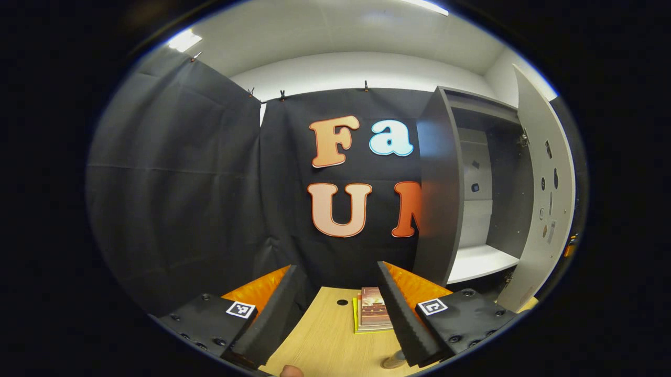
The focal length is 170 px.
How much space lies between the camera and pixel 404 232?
0.774 m

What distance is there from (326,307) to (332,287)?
26.1 centimetres

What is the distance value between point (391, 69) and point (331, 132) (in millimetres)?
993

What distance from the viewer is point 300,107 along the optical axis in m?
0.947

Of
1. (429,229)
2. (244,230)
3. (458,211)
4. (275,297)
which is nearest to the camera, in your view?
(275,297)

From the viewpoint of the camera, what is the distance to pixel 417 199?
0.759 m

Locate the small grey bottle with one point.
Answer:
(393, 361)

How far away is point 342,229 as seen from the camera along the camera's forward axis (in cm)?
86.2

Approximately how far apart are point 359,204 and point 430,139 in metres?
0.492

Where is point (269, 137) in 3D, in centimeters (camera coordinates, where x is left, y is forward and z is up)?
(41.0, 93.1, 37.6)

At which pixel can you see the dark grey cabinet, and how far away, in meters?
(440, 193), 0.441 meters

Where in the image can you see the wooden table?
(314, 345)

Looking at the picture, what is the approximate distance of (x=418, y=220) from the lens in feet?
2.481

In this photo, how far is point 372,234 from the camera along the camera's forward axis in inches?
32.33

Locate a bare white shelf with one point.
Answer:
(479, 262)

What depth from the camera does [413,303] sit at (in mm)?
71

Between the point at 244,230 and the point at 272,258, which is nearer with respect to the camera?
the point at 244,230

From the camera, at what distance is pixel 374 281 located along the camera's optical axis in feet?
2.717

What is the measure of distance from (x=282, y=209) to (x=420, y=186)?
767mm

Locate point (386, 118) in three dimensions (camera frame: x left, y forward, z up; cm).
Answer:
(-28.8, 83.1, 46.6)
